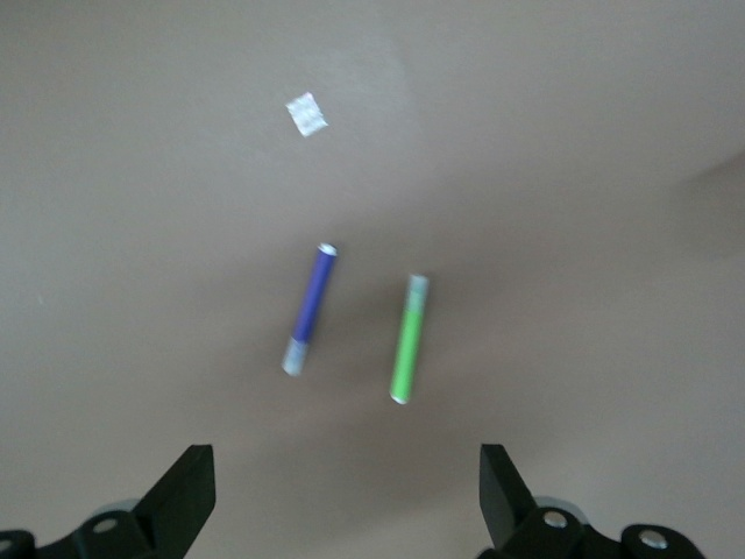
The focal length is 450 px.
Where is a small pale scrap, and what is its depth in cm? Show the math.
Position in the image: (304, 110)
Opposite edges: (298, 98), (316, 132)
Span in the image = sqrt((316 - 298)^2 + (132 - 98)^2) = 38 px
Physical span: about 3.1 cm
Depth = focal length * physical span / span in the image = 450 * 3.1 / 38 = 36.7 cm
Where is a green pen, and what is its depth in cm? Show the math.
Position in the image: (402, 381)
Opposite edges: (398, 402), (420, 275)
Span in the image = sqrt((420 - 398)^2 + (402 - 275)^2) = 129 px
Physical span: about 13.1 cm
Depth = focal length * physical span / span in the image = 450 * 13.1 / 129 = 45.7 cm
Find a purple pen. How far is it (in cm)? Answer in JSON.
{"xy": [296, 352], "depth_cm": 44.3}
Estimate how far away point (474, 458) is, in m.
0.490
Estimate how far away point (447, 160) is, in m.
0.404
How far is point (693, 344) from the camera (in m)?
0.469
